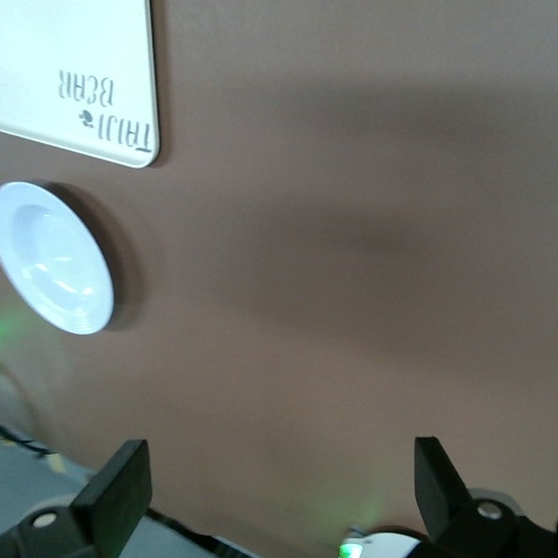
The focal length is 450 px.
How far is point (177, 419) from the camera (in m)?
0.688
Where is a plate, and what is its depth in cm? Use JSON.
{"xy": [48, 252], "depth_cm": 63.4}
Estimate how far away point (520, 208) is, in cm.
34.8
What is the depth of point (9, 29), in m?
0.494
